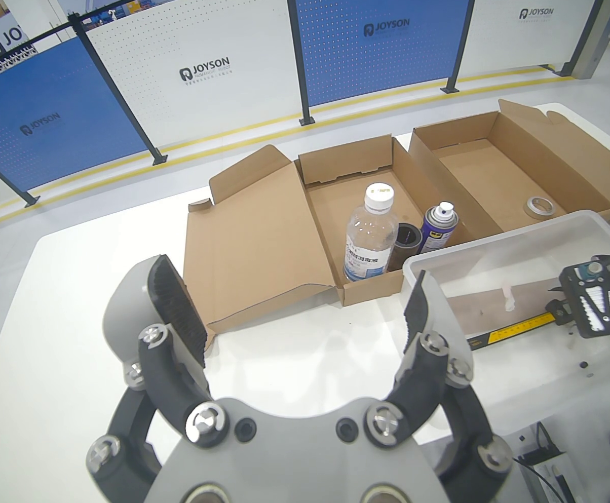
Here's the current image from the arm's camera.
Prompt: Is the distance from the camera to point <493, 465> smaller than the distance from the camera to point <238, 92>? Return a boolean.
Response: true

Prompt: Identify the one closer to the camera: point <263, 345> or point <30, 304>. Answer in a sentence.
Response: Point <263, 345> is in front.

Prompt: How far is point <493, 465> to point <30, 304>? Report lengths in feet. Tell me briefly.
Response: approx 2.5ft

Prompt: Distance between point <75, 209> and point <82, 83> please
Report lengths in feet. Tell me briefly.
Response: Close to 3.5ft.

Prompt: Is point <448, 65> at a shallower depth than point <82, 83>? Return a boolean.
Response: false

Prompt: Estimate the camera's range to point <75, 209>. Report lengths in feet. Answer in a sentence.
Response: The depth is 6.8ft.

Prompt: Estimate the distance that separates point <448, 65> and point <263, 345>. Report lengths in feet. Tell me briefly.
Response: Approximately 9.9ft.

